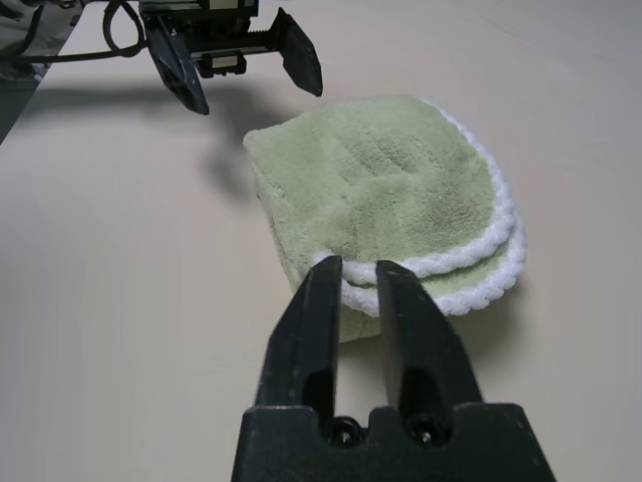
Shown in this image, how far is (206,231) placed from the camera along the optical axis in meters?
0.23

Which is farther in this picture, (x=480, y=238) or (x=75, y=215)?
(x=75, y=215)

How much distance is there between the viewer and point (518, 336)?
191mm

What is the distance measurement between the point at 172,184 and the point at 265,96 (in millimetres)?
144

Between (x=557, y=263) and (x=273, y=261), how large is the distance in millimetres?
165

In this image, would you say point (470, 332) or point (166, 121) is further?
point (166, 121)

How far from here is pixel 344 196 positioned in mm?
160

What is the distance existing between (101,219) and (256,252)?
9.5 cm

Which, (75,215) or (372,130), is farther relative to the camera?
(75,215)

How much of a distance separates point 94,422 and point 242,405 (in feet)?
0.19

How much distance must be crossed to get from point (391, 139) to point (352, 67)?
28.1 cm

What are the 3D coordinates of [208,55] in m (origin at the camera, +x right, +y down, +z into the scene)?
(-0.077, -0.133, 0.281)

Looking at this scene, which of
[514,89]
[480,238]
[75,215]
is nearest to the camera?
[480,238]

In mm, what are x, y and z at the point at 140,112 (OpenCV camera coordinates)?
(-144, -106, 323)

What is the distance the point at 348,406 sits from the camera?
166 millimetres

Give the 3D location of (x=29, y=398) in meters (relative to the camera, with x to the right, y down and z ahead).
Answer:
(-0.115, 0.063, 0.158)

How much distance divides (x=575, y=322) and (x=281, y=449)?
0.20 meters

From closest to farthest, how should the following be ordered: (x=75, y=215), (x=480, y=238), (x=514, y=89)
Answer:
(x=480, y=238), (x=75, y=215), (x=514, y=89)

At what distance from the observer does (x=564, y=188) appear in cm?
28.9

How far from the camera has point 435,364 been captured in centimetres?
8.1

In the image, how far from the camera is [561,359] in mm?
184

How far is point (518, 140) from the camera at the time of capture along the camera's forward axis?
0.34m

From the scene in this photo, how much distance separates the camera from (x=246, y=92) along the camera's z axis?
1.185 feet
